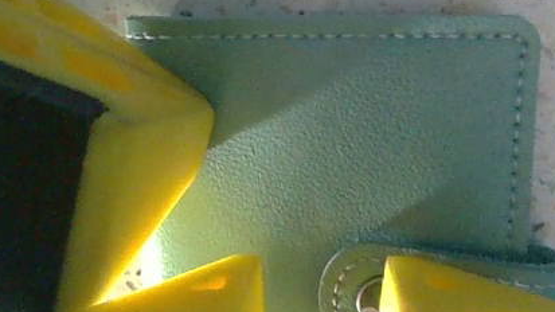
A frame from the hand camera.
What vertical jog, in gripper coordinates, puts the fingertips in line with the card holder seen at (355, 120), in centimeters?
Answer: Up by 2.4 cm.
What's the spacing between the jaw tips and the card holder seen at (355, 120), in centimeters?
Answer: 2.9 cm.
